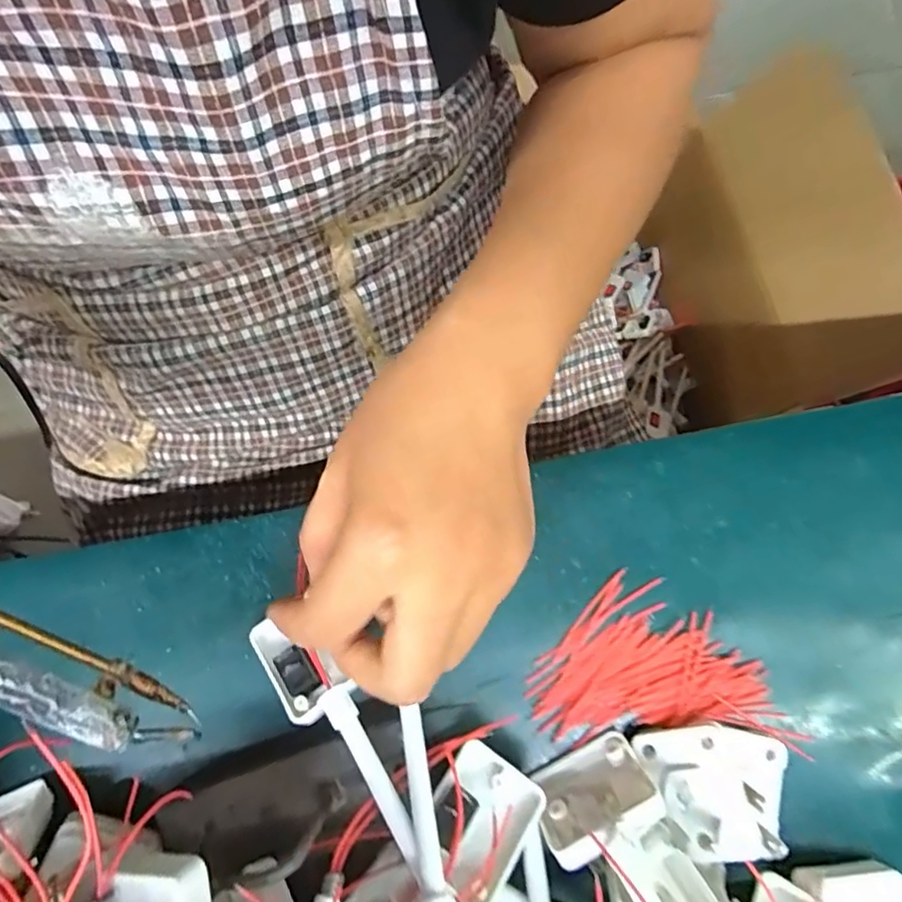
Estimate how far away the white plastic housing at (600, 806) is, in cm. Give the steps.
Endpoints: (543, 835), (646, 773)
Physical span ≈ 4.9 cm
Span in the image = sqrt((646 - 543)^2 + (835 - 773)^2) = 120 px
Focal length ≈ 560 px
Depth = focal length * physical span / span in the image = 560 * 4.9 / 120 = 22.9 cm
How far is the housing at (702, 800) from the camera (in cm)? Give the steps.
Endpoints: (633, 750), (788, 750)
Physical span ≈ 6.4 cm
Span in the image = 788 - 633 = 155 px
Depth = focal length * physical span / span in the image = 560 * 6.4 / 155 = 23.1 cm
